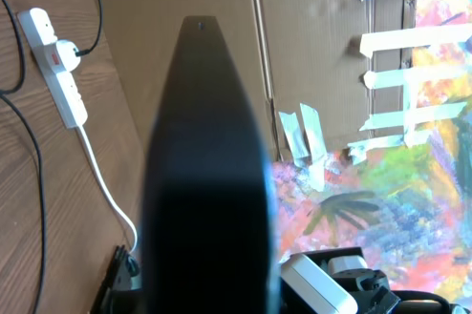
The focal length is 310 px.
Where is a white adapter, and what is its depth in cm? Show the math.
Location: (54, 52)
Opposite edges: (42, 72), (78, 57)
Size in the image = √((78 - 42)² + (72 - 57)²) = 39 px
Actual size ≈ 6.6 cm
Depth = focal length × actual size / size in the image = 310 × 6.6 / 39 = 52.5 cm
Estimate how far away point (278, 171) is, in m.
1.08
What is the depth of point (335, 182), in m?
1.10
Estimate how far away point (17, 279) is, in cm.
39.1
